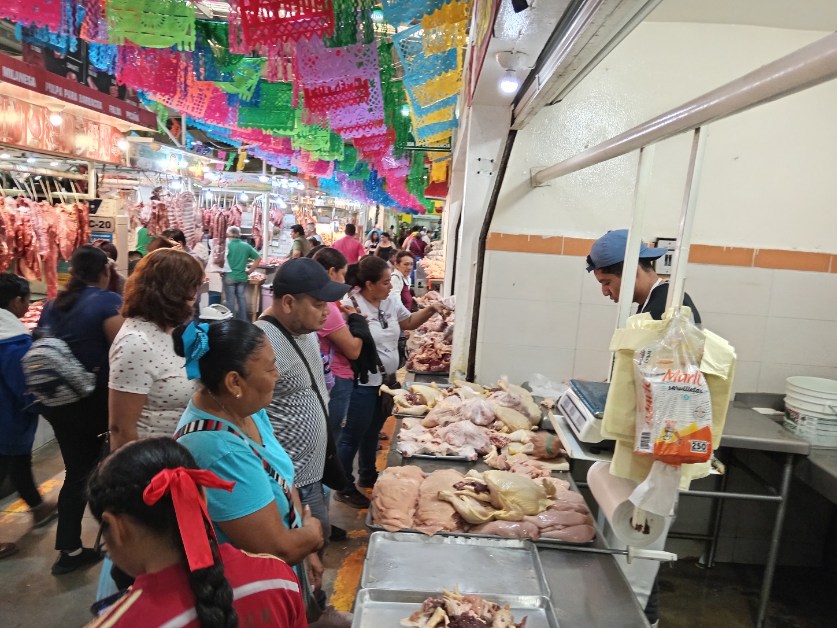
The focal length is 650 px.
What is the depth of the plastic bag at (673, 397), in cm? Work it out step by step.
Edge pixels: (677, 311), (678, 465)
Real size ≈ 30.2 cm
Apparent size = √((678 − 677)² + (465 − 311)²) = 154 px
Depth = focal length × real size ÷ apparent size = 650 × 30.2 ÷ 154 = 127.5 cm
